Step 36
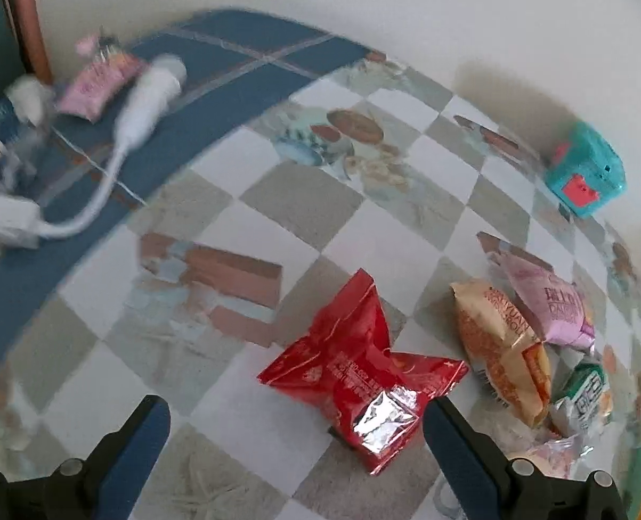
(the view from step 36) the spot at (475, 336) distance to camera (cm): 17
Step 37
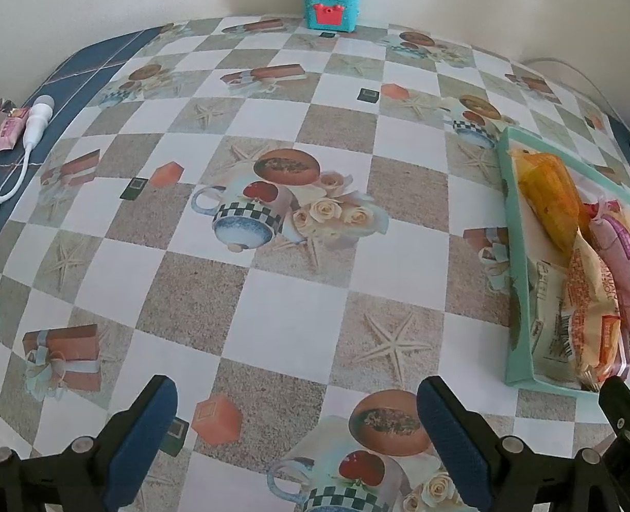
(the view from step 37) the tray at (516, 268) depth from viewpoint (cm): 19
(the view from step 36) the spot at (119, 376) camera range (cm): 14
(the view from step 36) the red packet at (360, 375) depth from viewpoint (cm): 13
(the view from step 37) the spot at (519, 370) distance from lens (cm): 16
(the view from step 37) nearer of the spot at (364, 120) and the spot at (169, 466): spot at (169, 466)
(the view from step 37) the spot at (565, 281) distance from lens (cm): 18
